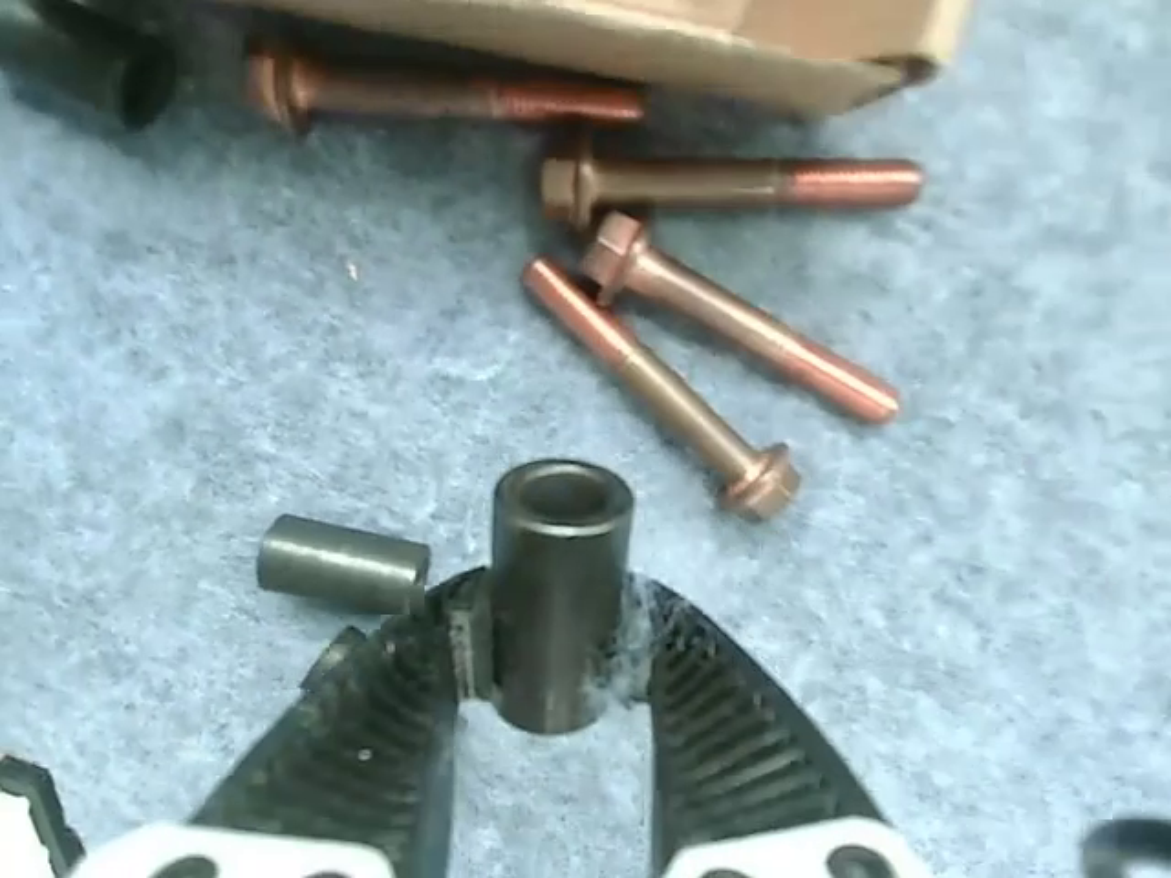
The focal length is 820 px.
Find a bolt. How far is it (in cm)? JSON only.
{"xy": [762, 480], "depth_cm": 17.5}
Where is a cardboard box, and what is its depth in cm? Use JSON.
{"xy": [794, 55], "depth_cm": 11.5}
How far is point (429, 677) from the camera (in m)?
0.101
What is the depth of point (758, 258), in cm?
17.3
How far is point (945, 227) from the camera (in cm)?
17.1
